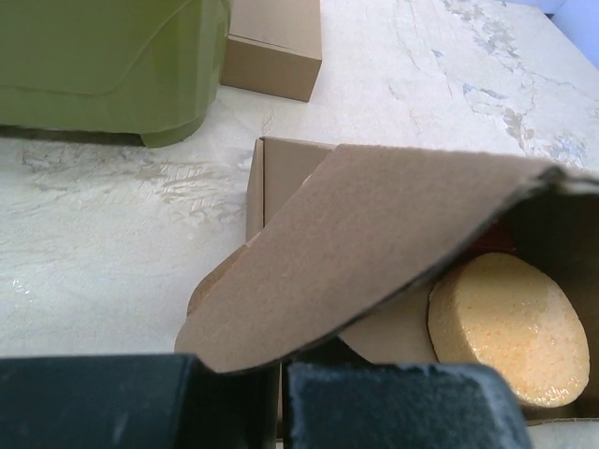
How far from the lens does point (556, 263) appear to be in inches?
11.40

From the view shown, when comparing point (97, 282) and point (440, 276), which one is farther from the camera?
point (440, 276)

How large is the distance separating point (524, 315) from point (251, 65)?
305mm

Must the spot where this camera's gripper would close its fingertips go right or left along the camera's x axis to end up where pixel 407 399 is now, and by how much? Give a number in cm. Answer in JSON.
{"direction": "right", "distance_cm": 1.7}

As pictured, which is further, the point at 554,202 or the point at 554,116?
the point at 554,116

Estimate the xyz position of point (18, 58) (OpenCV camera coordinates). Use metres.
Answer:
(-0.164, -0.096, 0.206)

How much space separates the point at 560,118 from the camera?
0.495 meters

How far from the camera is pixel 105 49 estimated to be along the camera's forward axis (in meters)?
0.207

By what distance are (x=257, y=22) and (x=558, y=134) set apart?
40.4 cm

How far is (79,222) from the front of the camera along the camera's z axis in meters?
0.250

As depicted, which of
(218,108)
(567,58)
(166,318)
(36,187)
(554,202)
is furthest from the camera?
(567,58)

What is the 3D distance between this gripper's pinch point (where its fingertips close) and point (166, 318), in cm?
12.2

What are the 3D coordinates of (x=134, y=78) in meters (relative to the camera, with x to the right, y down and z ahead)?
(-0.108, -0.094, 0.227)

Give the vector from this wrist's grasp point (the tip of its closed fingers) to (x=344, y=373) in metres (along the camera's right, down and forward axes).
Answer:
(0.012, -0.011, -0.116)

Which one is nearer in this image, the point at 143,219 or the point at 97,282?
the point at 97,282

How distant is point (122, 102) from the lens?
0.797 ft

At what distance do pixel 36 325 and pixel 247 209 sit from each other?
14.5 centimetres

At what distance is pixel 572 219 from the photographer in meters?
0.274

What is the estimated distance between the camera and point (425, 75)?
46.3 centimetres

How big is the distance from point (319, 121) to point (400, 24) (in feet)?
0.871

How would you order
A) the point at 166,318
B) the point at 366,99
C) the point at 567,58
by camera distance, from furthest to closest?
the point at 567,58, the point at 366,99, the point at 166,318

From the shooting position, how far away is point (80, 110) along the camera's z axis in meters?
0.245

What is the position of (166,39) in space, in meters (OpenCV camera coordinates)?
(-0.081, -0.110, 0.211)

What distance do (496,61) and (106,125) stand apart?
535mm

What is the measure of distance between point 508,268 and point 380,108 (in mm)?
220

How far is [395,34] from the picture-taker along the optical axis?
49.8 cm

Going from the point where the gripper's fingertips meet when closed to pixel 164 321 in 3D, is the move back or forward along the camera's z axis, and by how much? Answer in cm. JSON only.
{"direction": "forward", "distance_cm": 8.3}
